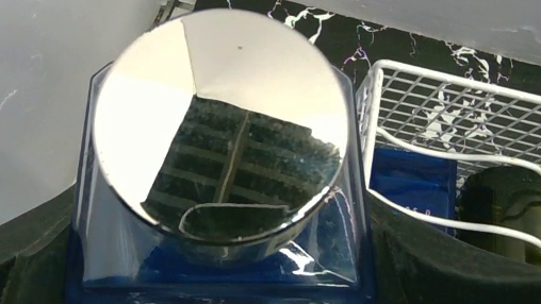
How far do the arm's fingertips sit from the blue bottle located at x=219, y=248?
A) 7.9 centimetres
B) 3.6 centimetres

A)

